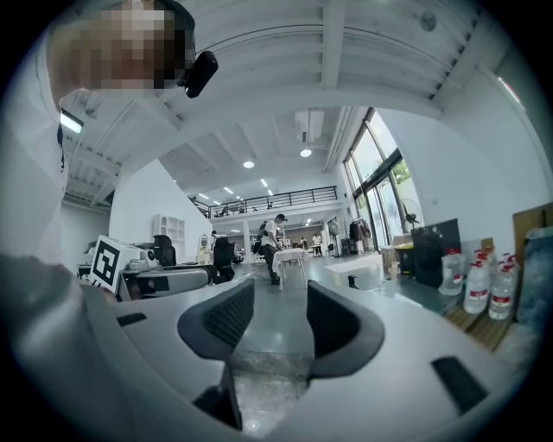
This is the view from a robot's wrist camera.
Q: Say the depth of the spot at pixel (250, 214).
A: The range from the camera to the spot at pixel (250, 214) is 7.03 meters.
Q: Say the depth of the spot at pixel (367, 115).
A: The range from the camera to the spot at pixel (367, 115) is 2.94 meters.
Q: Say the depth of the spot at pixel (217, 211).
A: The range from the camera to the spot at pixel (217, 211) is 7.70 meters.
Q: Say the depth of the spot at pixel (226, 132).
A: The range from the camera to the spot at pixel (226, 132) is 5.02 meters.
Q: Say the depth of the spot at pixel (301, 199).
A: The range from the camera to the spot at pixel (301, 199) is 6.89 meters.
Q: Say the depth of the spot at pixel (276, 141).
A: The range from the camera to the spot at pixel (276, 141) is 5.90 meters.
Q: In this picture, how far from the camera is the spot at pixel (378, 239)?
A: The picture puts the spot at pixel (378, 239) at a depth of 3.88 meters.
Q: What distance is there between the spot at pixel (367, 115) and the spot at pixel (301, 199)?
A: The Euclidean distance from the spot at pixel (367, 115) to the spot at pixel (301, 199) measures 4.78 meters.
